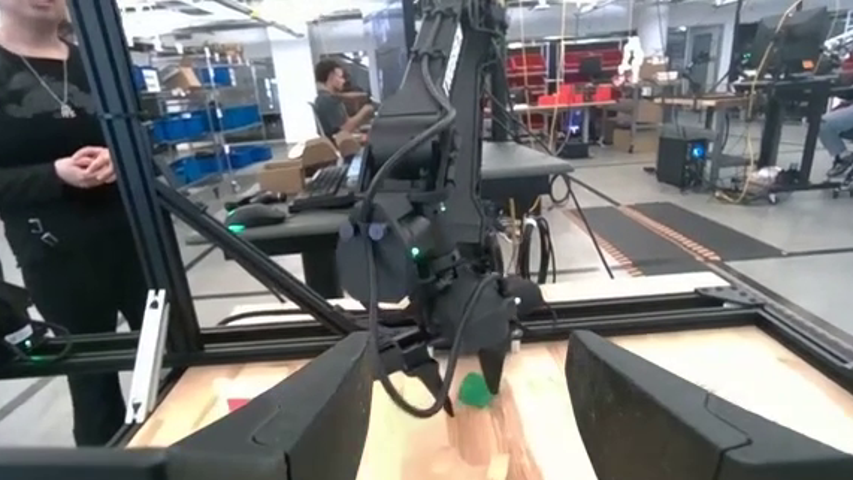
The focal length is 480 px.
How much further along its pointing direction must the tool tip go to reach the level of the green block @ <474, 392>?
31.7cm.

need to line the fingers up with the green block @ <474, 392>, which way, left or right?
Right.

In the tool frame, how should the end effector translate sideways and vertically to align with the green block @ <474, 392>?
Right by 3.8cm; down by 23.1cm.

